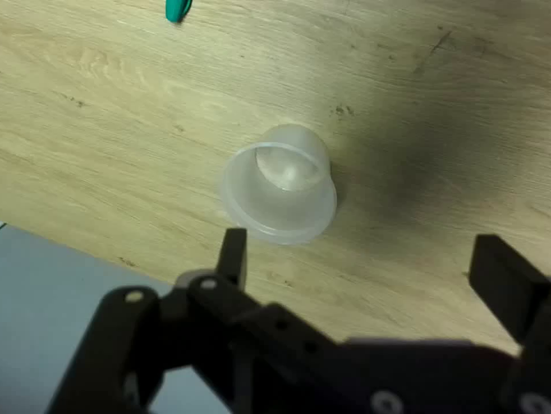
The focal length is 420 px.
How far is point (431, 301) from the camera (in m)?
0.523
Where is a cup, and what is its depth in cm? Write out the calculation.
Position in the image: (279, 201)
Edge pixels: (236, 222), (329, 158)
Apparent size = sqrt((329 - 236)**2 + (222 - 158)**2) = 113 px
Actual size ~ 11.7 cm
Distance from the camera = focal length * actual size / apparent size = 420 * 11.7 / 113 = 43.5 cm
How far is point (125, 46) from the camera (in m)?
0.425
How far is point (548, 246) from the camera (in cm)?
44.3
